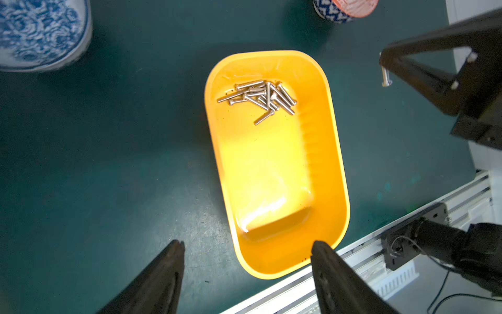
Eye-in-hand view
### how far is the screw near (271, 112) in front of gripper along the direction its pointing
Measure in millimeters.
197mm

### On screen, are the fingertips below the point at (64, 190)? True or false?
true

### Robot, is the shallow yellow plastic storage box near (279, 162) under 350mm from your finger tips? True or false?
true

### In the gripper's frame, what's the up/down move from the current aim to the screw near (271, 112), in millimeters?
up: 19mm

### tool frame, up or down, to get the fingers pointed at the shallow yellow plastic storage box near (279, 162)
down

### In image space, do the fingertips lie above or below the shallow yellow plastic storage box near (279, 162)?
below

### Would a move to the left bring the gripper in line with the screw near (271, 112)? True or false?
false

